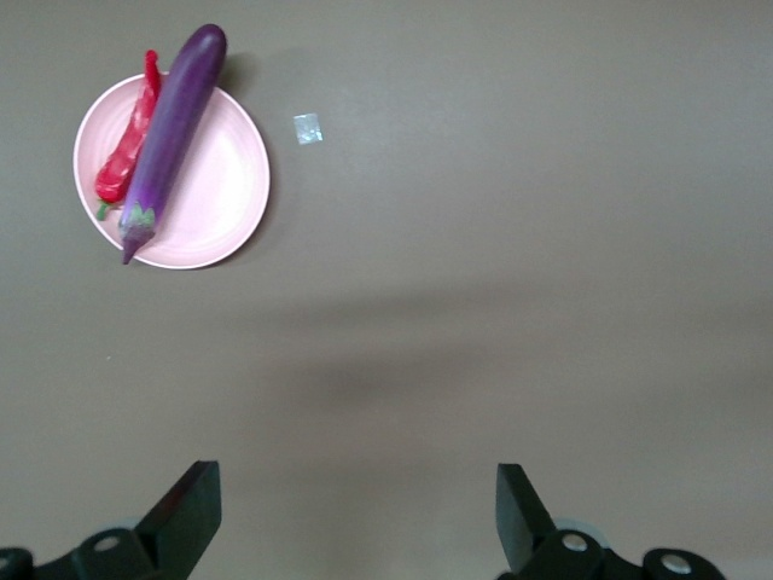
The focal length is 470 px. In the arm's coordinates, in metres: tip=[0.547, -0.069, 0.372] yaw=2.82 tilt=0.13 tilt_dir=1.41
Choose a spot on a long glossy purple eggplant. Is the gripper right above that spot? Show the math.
Long glossy purple eggplant: pixel (189, 85)
Where the gripper would land: (374, 278)
Error right in the image ≈ -0.170 m
Error up in the image ≈ 0.198 m
Image right, in the arm's axes = (cos(yaw), sin(yaw)) = (cos(2.82), sin(2.82)) = (-0.949, 0.316)
Image up, in the arm's axes = (-sin(yaw), cos(yaw)) = (-0.316, -0.949)
Move = error right × image right + error up × image up = -0.170 × (-0.949, 0.316) + 0.198 × (-0.316, -0.949) = (0.099, -0.242) m
Goal = tip + move = (0.547, -0.069) + (0.099, -0.242) = (0.646, -0.311) m
Length of the move = √(0.099² + (-0.242)²) = 0.261 m
Lined up (within 0.02 m)? 0.261 ≥ 0.02, so no
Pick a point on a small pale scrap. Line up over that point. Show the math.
Small pale scrap: pixel (307, 123)
Where the gripper would land: (374, 278)
Error right in the image ≈ -0.068 m
Error up in the image ≈ 0.168 m
Image right, in the arm's axes = (cos(yaw), sin(yaw)) = (cos(2.82), sin(2.82)) = (-0.949, 0.316)
Image up, in the arm's axes = (-sin(yaw), cos(yaw)) = (-0.316, -0.949)
Move = error right × image right + error up × image up = -0.068 × (-0.949, 0.316) + 0.168 × (-0.316, -0.949) = (0.011, -0.181) m
Goal = tip + move = (0.547, -0.069) + (0.011, -0.181) = (0.558, -0.250) m
Length of the move = √(0.011² + (-0.181)²) = 0.181 m
Lined up before moving (within 0.02 m)? 0.181 ≥ 0.02, so no
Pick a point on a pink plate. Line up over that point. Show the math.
Pink plate: pixel (215, 208)
Where the gripper would land: (374, 278)
Error right in the image ≈ -0.172 m
Error up in the image ≈ 0.082 m
Image right, in the arm's axes = (cos(yaw), sin(yaw)) = (cos(2.82), sin(2.82)) = (-0.949, 0.316)
Image up, in the arm's axes = (-sin(yaw), cos(yaw)) = (-0.316, -0.949)
Move = error right × image right + error up × image up = -0.172 × (-0.949, 0.316) + 0.082 × (-0.316, -0.949) = (0.137, -0.132) m
Goal = tip + move = (0.547, -0.069) + (0.137, -0.132) = (0.684, -0.201) m
Length of the move = √(0.137² + (-0.132)²) = 0.190 m
Lined up before moving (within 0.02 m)? 0.190 ≥ 0.02, so no
